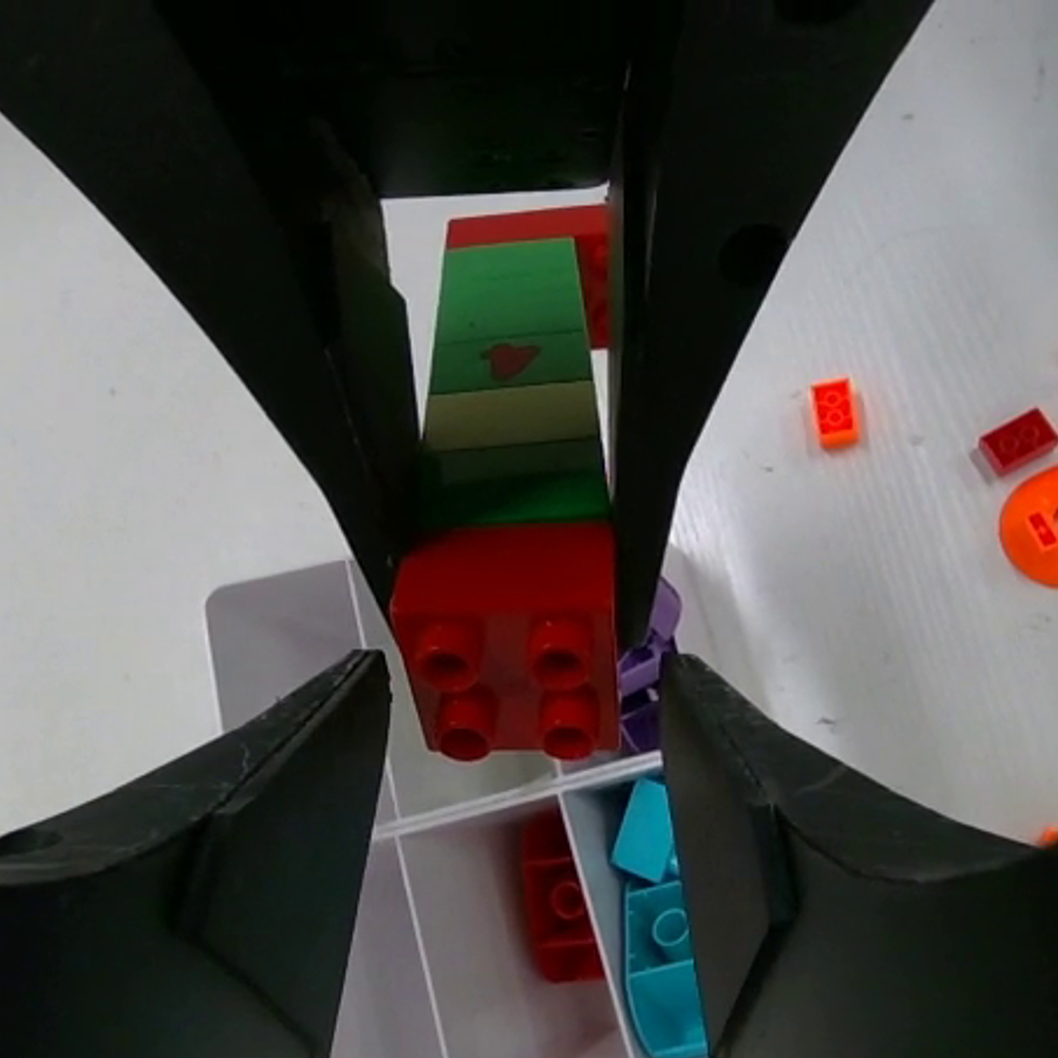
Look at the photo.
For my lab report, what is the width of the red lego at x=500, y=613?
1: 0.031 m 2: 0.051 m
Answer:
1
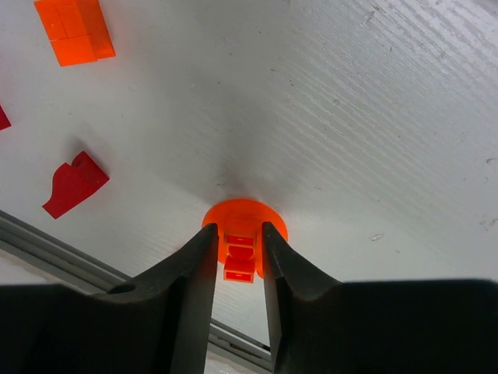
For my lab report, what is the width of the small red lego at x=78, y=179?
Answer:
0.018 m.
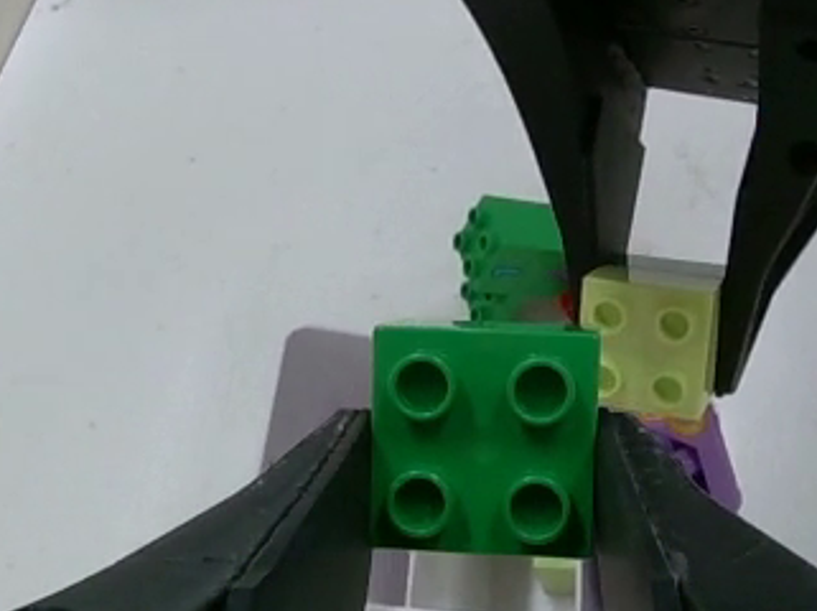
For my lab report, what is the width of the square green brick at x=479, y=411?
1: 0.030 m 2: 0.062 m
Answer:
1
